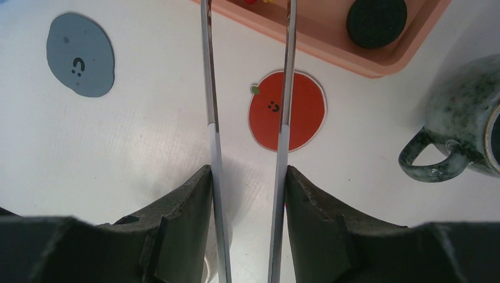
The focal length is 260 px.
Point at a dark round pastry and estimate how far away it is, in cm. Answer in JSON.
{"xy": [375, 16], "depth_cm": 20.8}
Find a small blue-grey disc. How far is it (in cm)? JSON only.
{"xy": [80, 57], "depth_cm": 28.4}
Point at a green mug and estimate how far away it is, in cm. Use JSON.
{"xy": [460, 129], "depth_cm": 18.6}
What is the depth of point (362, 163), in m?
0.277
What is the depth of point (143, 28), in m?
0.265
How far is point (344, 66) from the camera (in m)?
0.247
